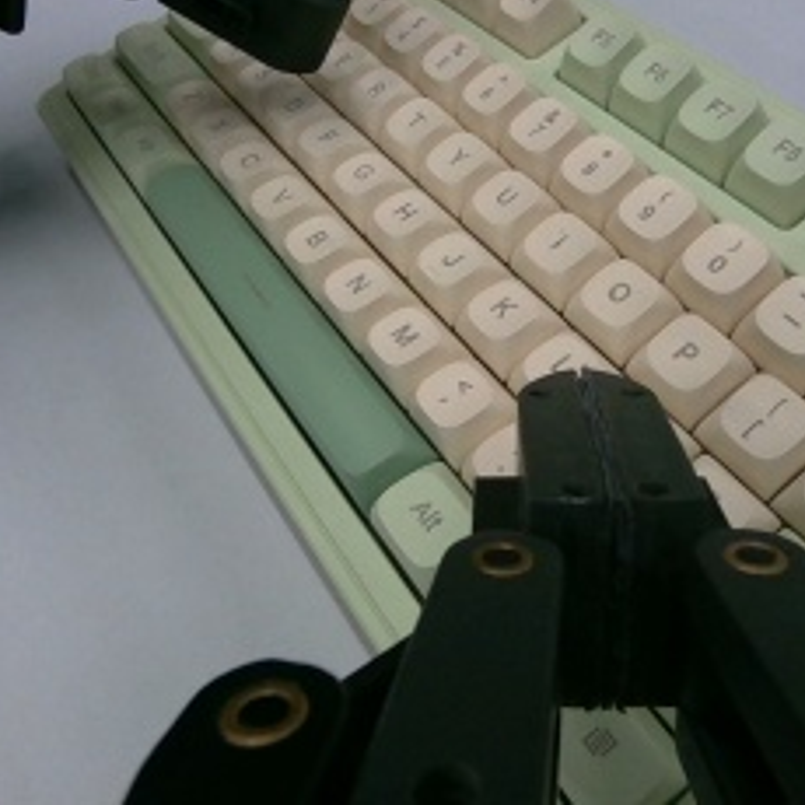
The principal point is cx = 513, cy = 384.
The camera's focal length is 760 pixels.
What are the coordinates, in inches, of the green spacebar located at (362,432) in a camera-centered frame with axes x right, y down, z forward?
-1.2, 0.4, 5.8

